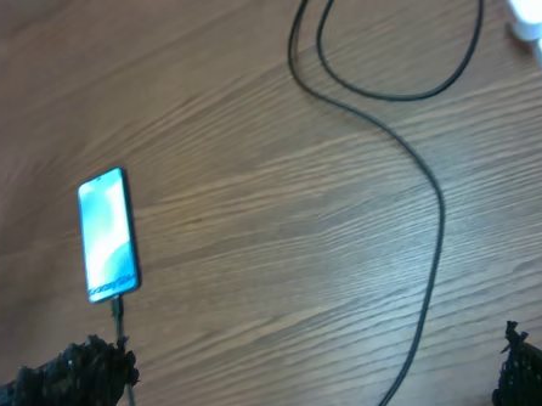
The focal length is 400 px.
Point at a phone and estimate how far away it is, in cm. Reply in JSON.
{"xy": [103, 195], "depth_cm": 49.9}
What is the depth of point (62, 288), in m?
0.50
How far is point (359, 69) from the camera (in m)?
0.42
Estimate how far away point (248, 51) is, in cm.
47.6
